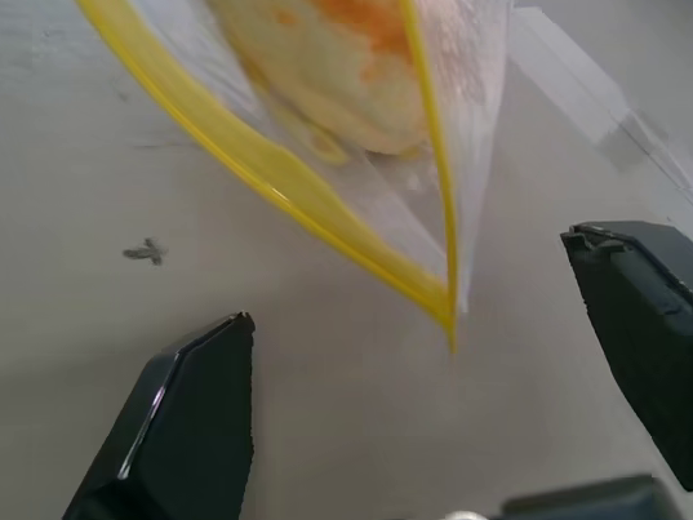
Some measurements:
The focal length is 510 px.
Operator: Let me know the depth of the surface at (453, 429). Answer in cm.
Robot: The camera is 10.3 centimetres from the surface at (453, 429).
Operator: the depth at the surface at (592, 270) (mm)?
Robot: The depth is 85 millimetres.
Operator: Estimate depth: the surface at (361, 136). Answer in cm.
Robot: Around 13.1 centimetres.
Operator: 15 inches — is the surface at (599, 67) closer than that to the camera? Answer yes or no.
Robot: Yes
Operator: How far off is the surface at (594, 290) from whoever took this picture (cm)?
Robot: 8.5 centimetres from the camera.
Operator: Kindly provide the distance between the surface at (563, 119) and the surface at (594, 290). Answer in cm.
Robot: About 11.7 centimetres.
